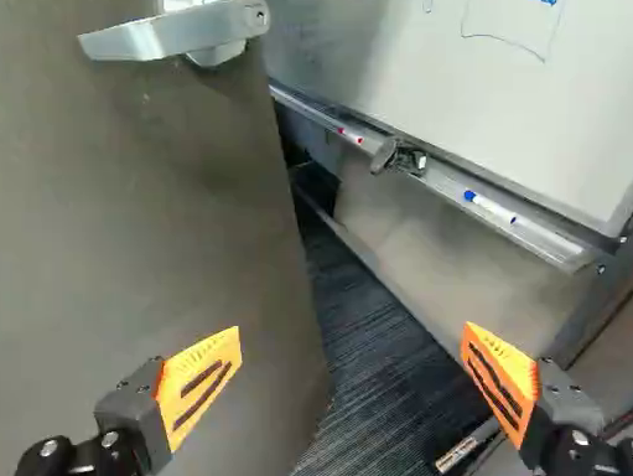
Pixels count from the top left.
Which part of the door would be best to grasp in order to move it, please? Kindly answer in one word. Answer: Handle
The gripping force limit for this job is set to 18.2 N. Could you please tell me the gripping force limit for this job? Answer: 18.2 N
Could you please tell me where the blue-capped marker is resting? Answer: It is on the tray under the whiteboard.
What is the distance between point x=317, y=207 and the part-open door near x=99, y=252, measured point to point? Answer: 1517 mm.
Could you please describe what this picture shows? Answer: A gripper with two orange fingers is in front of a grey-brown door with a metal handle, beside a whiteboard with markers on its tray and a dark carpeted floor.
